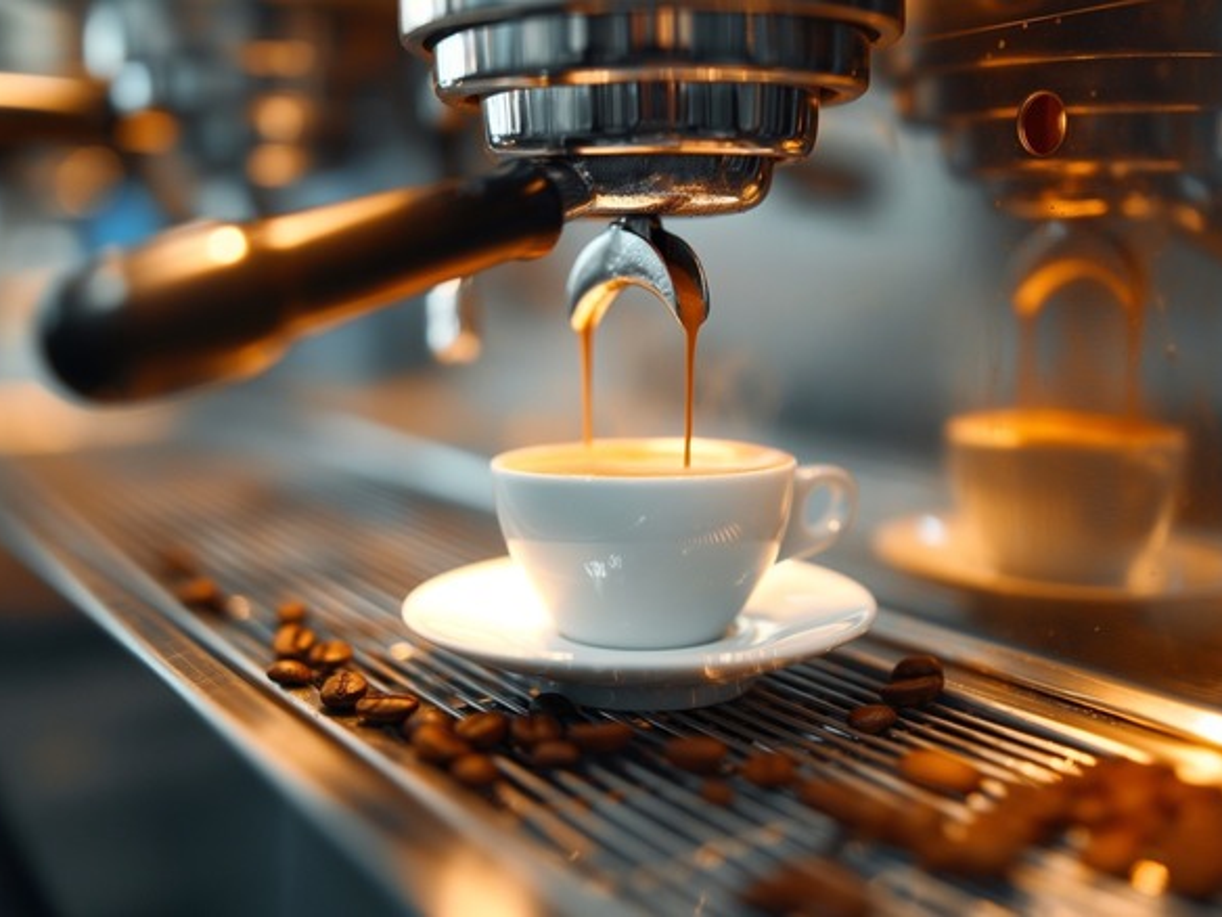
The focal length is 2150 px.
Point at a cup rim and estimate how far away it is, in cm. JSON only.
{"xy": [655, 478], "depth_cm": 52.8}
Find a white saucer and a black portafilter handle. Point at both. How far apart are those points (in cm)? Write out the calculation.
White saucer: at (639, 675), depth ≈ 51.7 cm
Black portafilter handle: at (281, 279), depth ≈ 44.5 cm
Gap across the image ≈ 11.6 cm
Depth gap = 51.7 - 44.5 = 7.2 cm
Distance = √(gap across the image² + depth gap²) = √(11.6² + 7.2²) = 13.7 cm
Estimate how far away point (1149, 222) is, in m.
0.55
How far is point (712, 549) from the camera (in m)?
0.53
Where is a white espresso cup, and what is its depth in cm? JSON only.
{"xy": [660, 530], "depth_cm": 52.5}
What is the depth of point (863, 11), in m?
0.50
